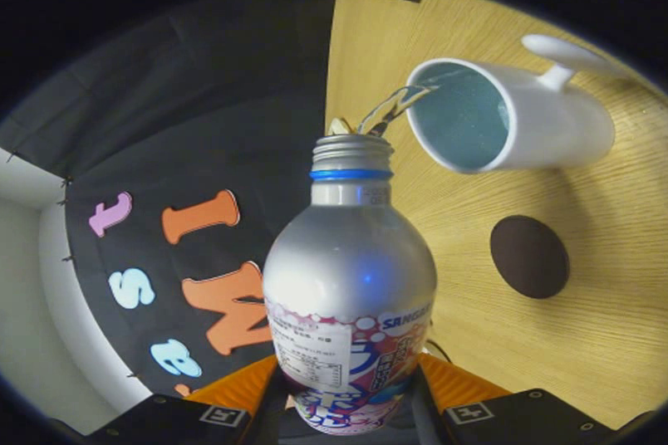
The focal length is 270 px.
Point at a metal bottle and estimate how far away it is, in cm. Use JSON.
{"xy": [348, 276], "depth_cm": 7.7}
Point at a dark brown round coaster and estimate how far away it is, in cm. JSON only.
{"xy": [528, 254], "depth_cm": 16.1}
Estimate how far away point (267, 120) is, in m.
0.699
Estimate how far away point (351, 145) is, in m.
0.082
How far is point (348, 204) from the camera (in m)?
0.087
